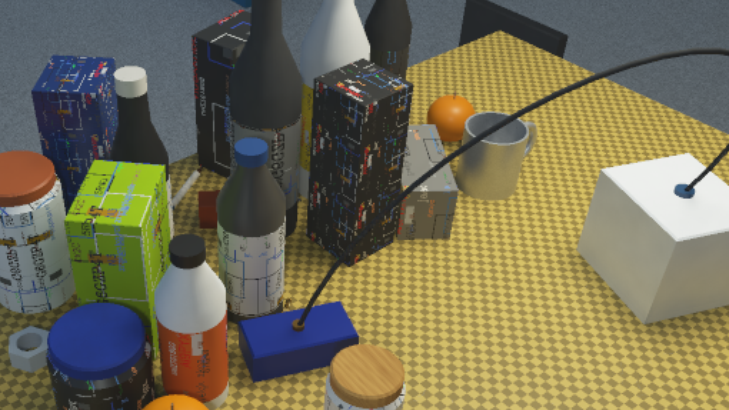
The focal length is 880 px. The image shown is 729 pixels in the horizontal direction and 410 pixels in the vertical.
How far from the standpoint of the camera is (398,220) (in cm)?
100.5

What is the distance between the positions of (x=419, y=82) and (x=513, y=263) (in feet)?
1.35

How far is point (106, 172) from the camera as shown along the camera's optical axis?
0.79 m

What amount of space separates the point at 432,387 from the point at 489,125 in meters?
0.39

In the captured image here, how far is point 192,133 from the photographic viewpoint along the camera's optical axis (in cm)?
251.3

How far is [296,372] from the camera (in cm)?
83.1

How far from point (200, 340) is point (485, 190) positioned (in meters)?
0.47

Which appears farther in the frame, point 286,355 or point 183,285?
point 286,355

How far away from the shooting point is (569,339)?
90.6cm

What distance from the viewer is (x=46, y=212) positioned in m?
0.81

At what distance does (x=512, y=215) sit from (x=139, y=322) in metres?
0.50

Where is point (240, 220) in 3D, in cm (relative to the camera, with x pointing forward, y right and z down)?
(80.0, -11.3, 1.4)

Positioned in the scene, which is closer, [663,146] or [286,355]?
[286,355]

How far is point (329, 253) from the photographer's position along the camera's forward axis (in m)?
0.98

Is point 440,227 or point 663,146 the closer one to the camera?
point 440,227

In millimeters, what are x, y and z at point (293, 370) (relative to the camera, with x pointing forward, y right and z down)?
(828, -67, 158)

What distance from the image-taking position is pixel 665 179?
947 millimetres
